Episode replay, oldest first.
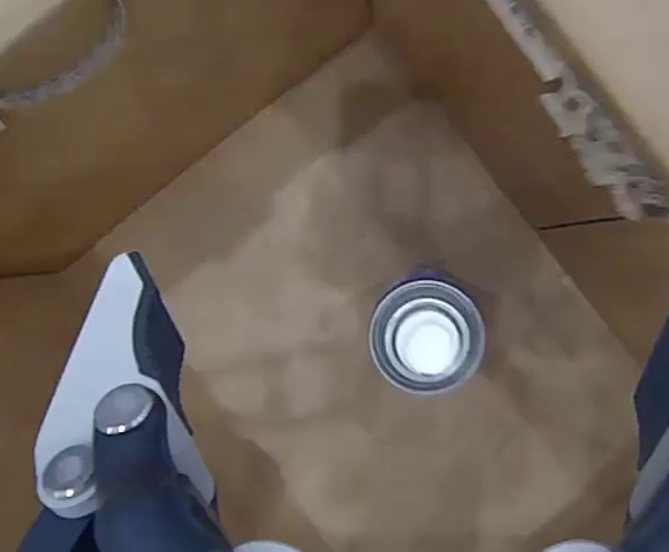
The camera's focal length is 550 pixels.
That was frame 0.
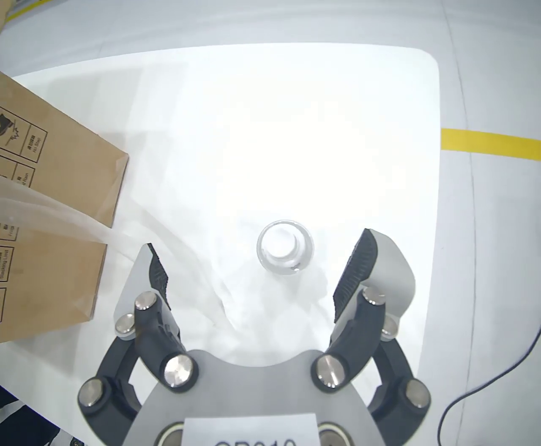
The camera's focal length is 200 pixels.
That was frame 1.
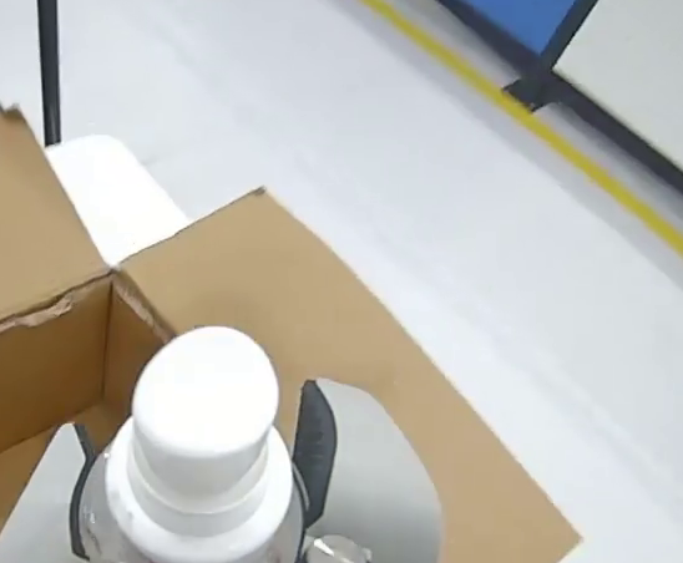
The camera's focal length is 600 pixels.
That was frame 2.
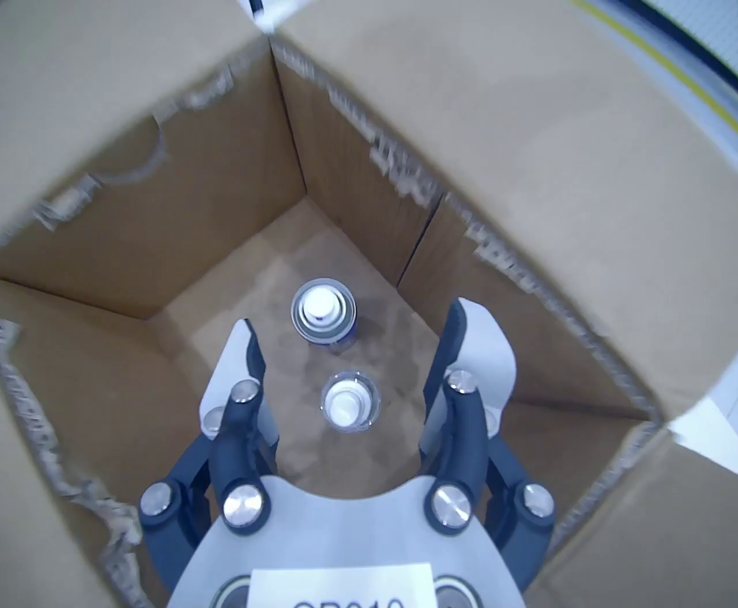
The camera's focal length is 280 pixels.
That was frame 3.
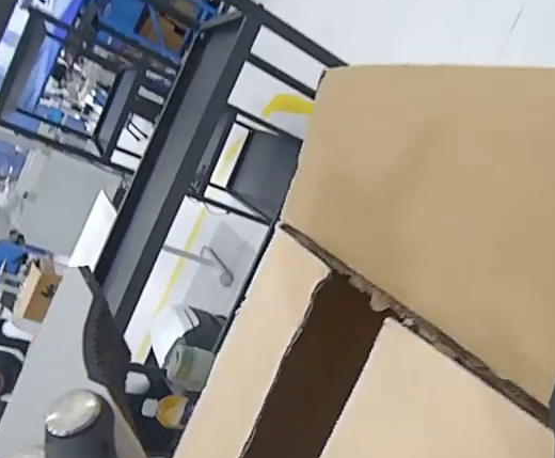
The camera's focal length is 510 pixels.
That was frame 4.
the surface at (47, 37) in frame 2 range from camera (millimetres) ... 772
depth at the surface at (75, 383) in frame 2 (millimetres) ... 429
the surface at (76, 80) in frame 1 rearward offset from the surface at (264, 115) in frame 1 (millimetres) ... 76
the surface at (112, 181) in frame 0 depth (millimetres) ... 268
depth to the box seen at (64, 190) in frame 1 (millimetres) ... 211
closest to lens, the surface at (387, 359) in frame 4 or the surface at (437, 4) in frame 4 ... surface at (387, 359) in frame 4
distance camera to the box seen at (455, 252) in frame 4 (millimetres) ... 214
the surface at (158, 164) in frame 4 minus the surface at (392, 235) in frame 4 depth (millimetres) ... 726
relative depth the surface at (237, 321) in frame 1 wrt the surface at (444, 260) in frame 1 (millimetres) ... -472
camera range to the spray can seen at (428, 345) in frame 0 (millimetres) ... 203
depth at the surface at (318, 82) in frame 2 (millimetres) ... 2005
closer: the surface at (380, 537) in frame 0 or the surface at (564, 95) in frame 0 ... surface at (564, 95) in frame 0
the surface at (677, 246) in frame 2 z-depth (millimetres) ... 2086
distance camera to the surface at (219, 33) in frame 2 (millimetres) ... 2012
